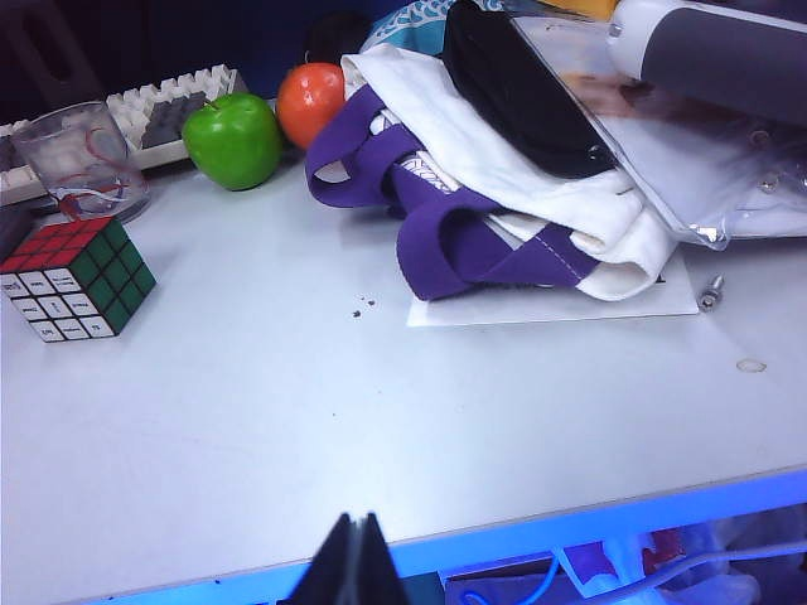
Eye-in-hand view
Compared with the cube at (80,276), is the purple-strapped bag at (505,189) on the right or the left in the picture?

right

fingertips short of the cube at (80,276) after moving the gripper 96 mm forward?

yes

